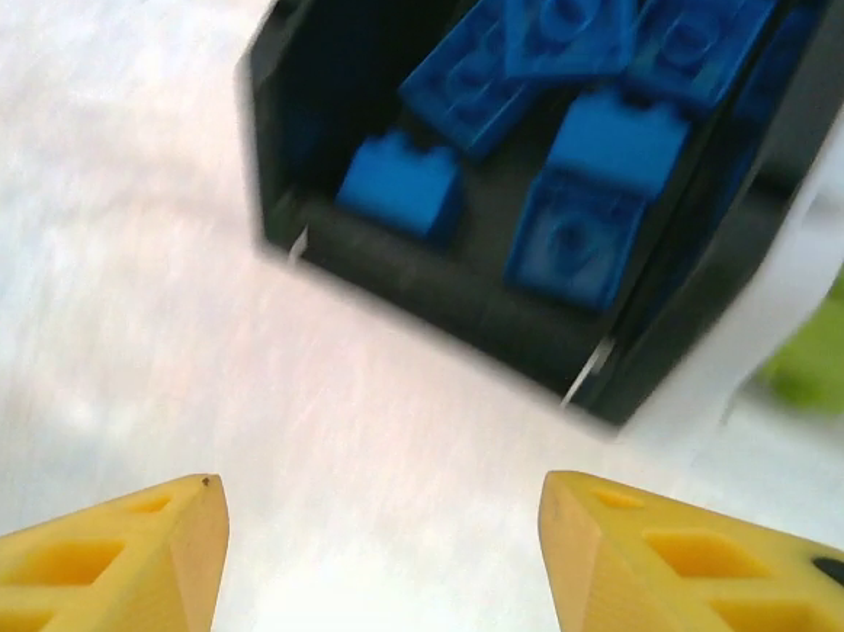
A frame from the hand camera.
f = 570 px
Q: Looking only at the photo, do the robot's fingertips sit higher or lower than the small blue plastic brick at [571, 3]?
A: lower
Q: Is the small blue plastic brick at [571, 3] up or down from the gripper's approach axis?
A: up
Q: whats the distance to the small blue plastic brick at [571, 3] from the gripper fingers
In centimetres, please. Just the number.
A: 15.3
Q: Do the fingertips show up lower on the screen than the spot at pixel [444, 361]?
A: yes
